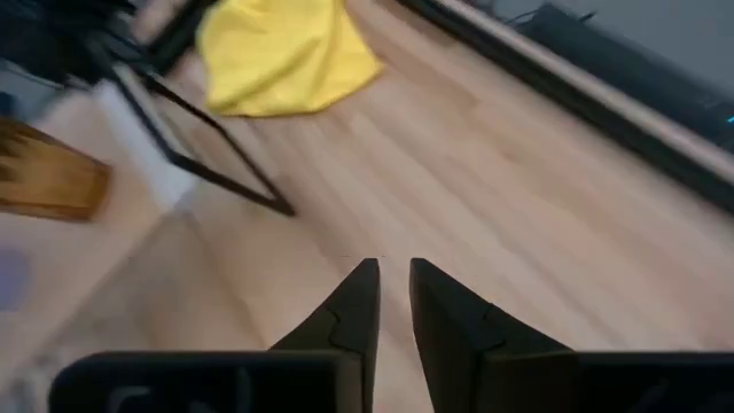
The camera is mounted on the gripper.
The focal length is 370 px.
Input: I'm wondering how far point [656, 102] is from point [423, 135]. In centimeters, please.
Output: Best guess: 53.7 centimeters.
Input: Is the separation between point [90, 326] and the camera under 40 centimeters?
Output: No.
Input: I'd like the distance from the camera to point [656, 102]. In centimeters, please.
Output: Roughly 66.4 centimeters.
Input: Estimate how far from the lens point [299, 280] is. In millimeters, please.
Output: Its depth is about 412 millimeters.
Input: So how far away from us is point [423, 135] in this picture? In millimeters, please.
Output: Depth: 409 millimeters.
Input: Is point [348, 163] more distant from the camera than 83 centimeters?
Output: No.
